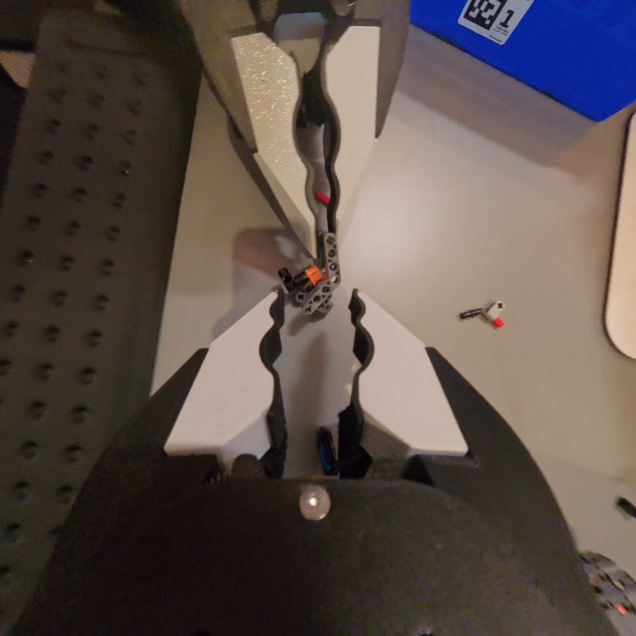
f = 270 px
In this image, the depth of point (x=219, y=188) is roughly 196 mm.
Of point (x=482, y=244) and point (x=458, y=488), the one with the larger depth is point (x=482, y=244).
Looking at point (x=157, y=240) and point (x=158, y=401), the one further back is point (x=157, y=240).
The segment joining point (x=157, y=240) and point (x=482, y=244) has a length of 239 mm.
